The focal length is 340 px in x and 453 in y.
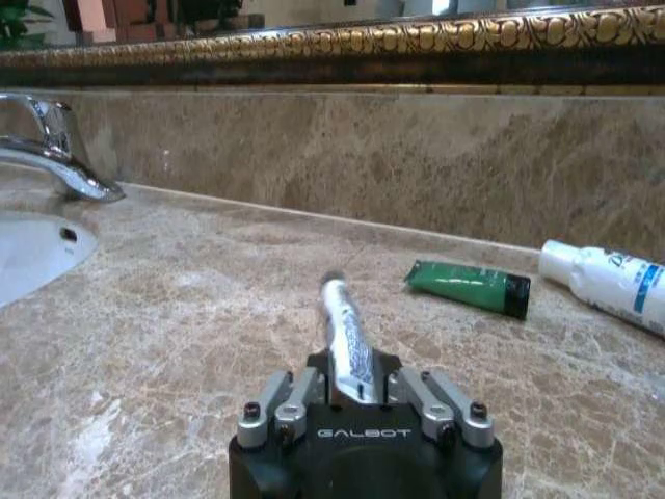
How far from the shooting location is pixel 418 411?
0.145 m

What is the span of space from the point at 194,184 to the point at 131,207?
0.319ft

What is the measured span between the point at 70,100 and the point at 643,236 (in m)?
0.896

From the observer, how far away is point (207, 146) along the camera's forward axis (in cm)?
53.3

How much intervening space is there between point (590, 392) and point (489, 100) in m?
0.235

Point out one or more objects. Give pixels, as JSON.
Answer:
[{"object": "tube", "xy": [343, 342]}]

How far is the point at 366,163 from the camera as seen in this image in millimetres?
425

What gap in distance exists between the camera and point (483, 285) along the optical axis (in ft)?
0.910

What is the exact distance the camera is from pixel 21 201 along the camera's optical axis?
0.600 meters

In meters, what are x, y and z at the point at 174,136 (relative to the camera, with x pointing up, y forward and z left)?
(0.152, 0.562, 0.265)

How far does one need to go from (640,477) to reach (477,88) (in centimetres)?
28.8

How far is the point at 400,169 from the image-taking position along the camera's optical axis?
0.409 metres

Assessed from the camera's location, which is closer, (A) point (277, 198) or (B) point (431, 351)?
(B) point (431, 351)

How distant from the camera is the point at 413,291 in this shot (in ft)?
1.010

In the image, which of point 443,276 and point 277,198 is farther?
point 277,198

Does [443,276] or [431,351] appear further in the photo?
[443,276]

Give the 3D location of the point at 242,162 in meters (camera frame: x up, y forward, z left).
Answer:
(0.107, 0.508, 0.136)

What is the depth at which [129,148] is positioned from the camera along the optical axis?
612 mm
